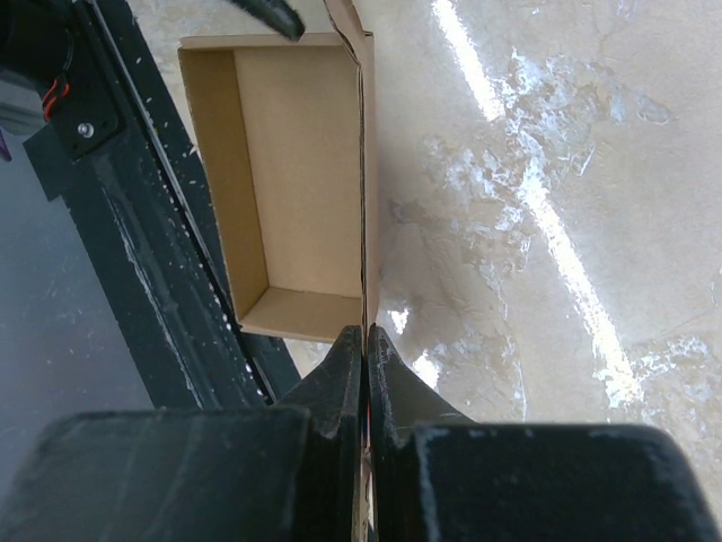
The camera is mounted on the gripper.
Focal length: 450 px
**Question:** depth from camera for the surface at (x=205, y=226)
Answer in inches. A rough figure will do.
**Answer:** Roughly 16 in from the viewpoint.

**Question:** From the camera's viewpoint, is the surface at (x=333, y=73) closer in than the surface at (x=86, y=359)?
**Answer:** Yep.

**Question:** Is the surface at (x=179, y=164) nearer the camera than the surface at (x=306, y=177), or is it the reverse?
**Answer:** The surface at (x=306, y=177), it seems.

